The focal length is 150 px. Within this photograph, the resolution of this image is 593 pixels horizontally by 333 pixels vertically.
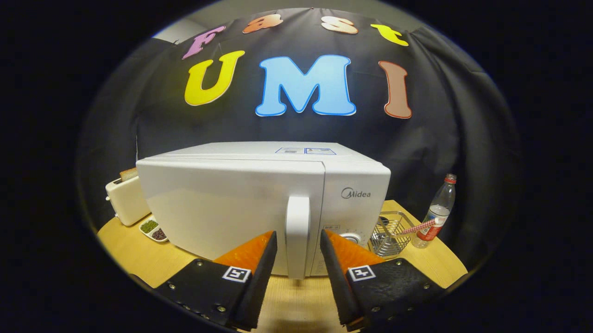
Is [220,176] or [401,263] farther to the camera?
[220,176]

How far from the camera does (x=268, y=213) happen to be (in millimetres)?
147

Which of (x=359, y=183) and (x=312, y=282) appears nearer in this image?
(x=359, y=183)

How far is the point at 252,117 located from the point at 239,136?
95 millimetres

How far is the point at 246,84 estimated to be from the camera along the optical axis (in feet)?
1.52

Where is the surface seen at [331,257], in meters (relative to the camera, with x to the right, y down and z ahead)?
(0.023, 0.073, 0.095)

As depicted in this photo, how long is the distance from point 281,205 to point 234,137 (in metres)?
0.48

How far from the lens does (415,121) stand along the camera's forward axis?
1.437ft

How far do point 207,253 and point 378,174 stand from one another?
292 millimetres

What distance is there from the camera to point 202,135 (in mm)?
513

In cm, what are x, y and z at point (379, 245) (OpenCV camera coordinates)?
(16.2, 17.2, 24.7)

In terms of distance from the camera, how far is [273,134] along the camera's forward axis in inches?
20.34

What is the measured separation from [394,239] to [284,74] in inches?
25.79

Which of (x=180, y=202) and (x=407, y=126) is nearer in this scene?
(x=180, y=202)

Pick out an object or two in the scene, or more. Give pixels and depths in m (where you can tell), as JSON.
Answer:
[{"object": "plastic bottle", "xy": [435, 213]}, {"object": "wire basket", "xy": [389, 233]}, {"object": "cream toaster", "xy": [125, 199]}, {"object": "round knob", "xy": [352, 238]}, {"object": "small white dish", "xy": [153, 230]}, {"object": "vertical white handle", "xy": [298, 235], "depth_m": 0.119}]

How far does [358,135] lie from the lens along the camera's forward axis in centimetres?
49.1

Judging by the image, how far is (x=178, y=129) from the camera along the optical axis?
0.49 m

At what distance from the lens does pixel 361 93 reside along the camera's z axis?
0.44 m
